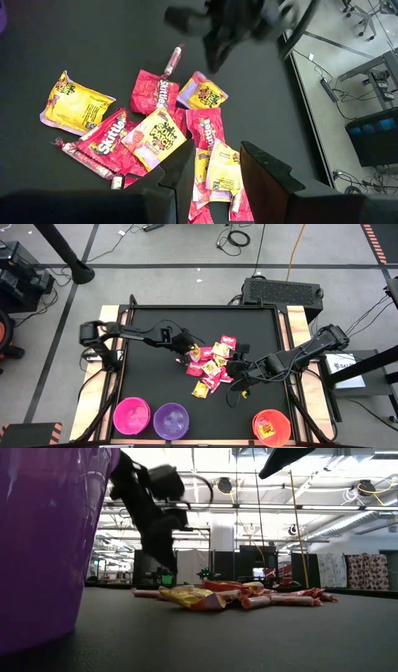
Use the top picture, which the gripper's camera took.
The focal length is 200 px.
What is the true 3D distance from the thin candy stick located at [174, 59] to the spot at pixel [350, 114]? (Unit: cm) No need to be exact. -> The distance is about 258 centimetres.
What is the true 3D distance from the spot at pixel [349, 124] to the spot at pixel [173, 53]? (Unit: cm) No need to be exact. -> The distance is about 241 centimetres.
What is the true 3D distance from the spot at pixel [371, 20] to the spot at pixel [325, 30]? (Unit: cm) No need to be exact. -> The distance is about 127 centimetres.
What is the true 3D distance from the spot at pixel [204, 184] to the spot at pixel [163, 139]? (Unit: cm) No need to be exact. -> The distance is about 9 centimetres.
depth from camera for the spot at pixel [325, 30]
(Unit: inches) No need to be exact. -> The camera is 110 inches from the spot at pixel [325, 30].
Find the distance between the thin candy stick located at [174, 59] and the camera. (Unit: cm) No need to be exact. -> I'd estimate 37 centimetres.
